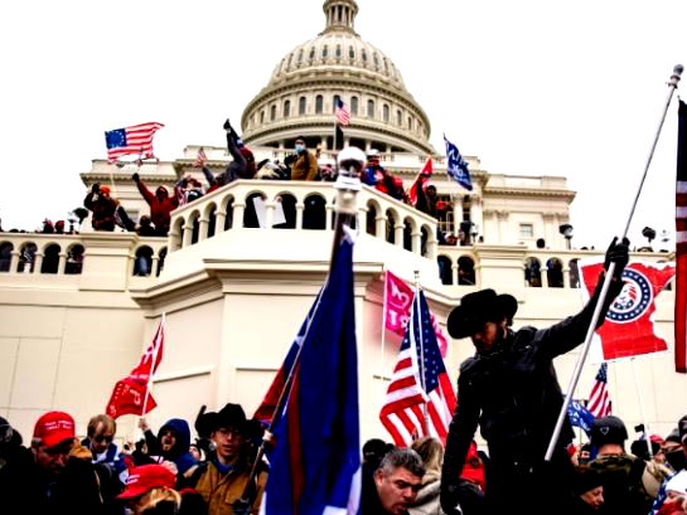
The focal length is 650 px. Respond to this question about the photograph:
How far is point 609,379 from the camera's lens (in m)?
13.8

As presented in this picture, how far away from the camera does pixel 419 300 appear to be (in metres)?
9.14

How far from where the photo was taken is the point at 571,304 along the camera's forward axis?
14507mm

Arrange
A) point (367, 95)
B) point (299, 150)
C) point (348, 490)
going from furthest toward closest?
point (367, 95) > point (299, 150) > point (348, 490)

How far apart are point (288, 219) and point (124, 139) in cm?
940

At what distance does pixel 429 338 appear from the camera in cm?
905

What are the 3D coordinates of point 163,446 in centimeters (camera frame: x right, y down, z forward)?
(-175, 184, 648)

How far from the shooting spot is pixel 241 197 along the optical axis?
12999 mm

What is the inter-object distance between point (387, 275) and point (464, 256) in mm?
4661

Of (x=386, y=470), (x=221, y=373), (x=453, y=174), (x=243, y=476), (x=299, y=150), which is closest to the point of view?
(x=386, y=470)

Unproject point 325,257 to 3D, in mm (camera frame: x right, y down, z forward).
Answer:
(-325, -1, 12301)

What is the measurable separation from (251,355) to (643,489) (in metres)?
8.06

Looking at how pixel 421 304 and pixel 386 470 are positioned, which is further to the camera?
pixel 421 304

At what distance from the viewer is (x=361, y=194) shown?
42.1ft

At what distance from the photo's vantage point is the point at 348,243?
298 centimetres

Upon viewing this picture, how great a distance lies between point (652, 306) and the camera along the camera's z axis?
10359mm

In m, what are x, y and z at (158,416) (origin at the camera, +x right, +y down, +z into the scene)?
(-3.39, 2.92, 12.22)

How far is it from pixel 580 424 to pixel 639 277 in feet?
9.82

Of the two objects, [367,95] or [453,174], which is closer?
[453,174]

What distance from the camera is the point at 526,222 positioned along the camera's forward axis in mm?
55142

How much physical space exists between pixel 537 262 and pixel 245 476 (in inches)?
470

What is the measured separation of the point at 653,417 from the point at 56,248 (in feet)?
44.6

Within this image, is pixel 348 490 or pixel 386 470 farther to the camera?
pixel 386 470
